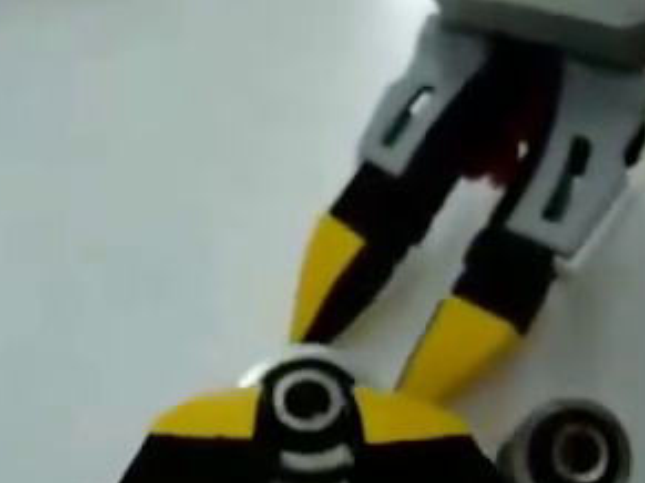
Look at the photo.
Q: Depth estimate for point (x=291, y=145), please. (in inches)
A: Approximately 9.7 inches.
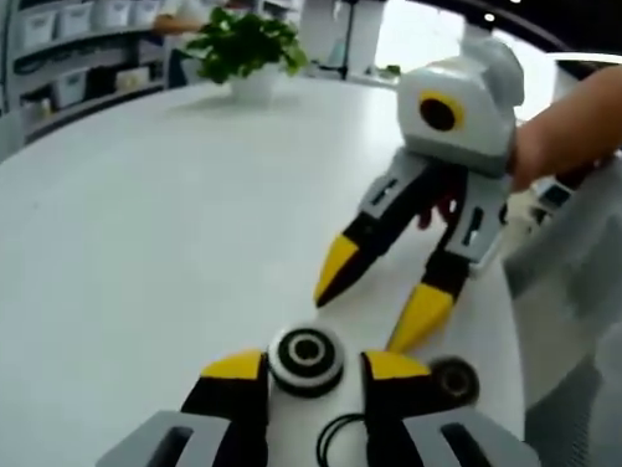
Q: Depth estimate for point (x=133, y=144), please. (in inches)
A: Approximately 15.7 inches.
